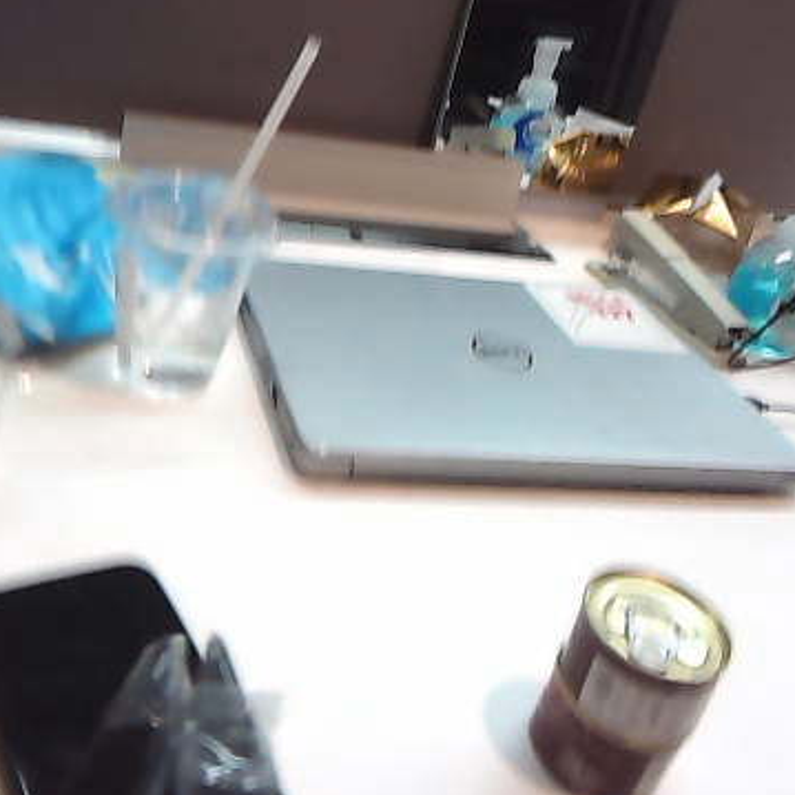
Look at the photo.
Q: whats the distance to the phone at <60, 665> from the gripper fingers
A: 0.309 meters
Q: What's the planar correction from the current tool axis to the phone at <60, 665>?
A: left: 0.077 meters, down: 0.229 meters
